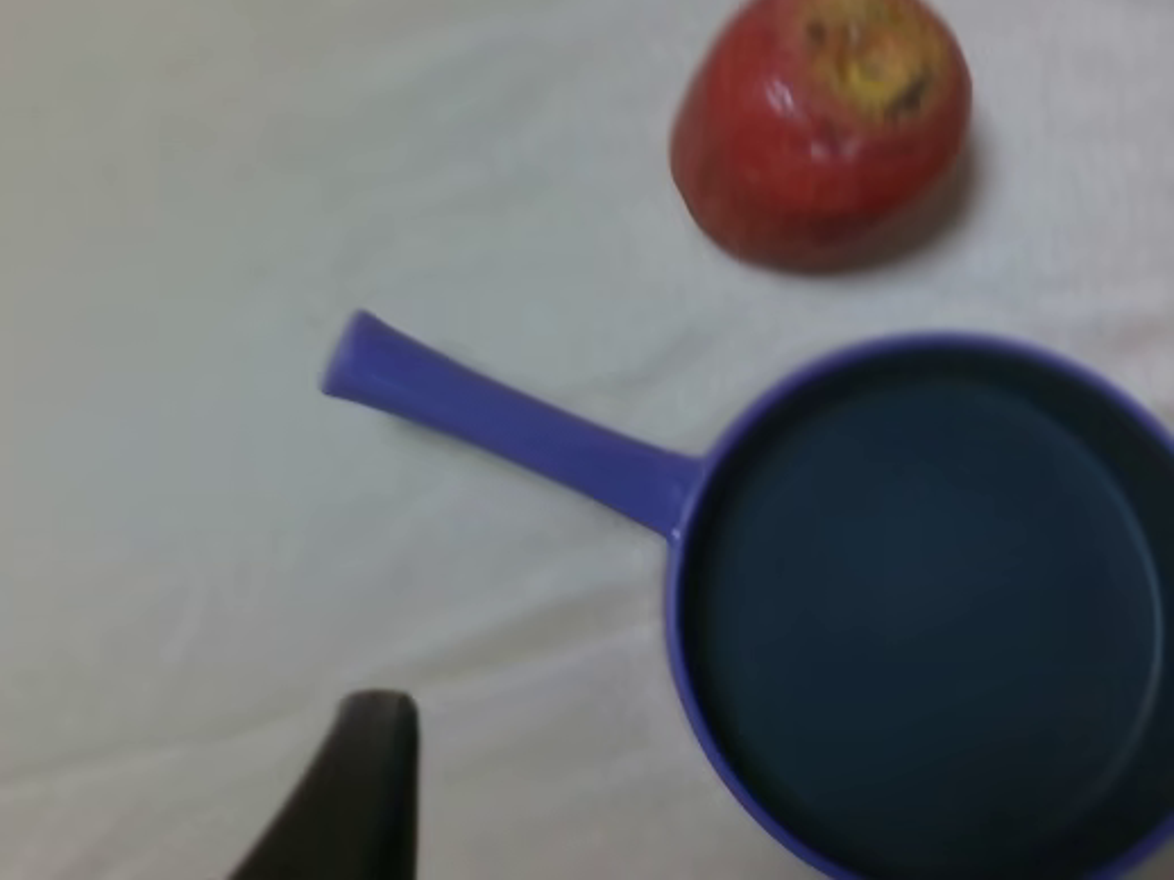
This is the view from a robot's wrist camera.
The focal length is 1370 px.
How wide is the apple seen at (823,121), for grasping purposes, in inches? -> That'd be about 3 in.
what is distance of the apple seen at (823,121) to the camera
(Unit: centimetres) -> The camera is 34 cm from the apple seen at (823,121).
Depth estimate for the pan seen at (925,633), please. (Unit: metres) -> That's 0.37 m.
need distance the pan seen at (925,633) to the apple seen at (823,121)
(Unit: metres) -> Approximately 0.14 m.
